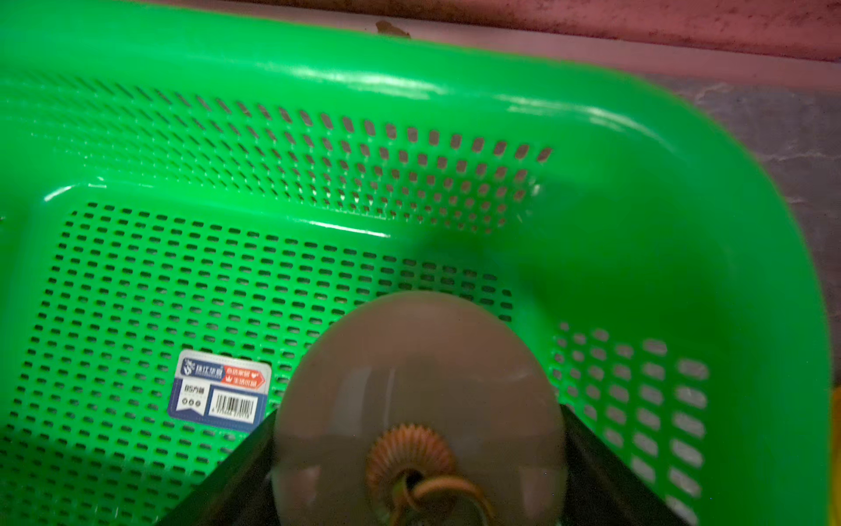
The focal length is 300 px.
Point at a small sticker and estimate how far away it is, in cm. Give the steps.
Position in the image: (220, 386)
Opposite edges: (173, 382), (267, 400)
Size in pixels = √((267 - 173)² + (400 - 382)²) = 96 px
True size ≈ 5.5 cm
Depth = focal length · true size / size in pixels = 300 · 5.5 / 96 = 17.2 cm
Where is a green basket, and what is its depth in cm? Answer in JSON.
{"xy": [252, 174], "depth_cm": 14.4}
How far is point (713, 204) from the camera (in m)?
0.077
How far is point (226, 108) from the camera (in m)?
0.107
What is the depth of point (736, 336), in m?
0.075
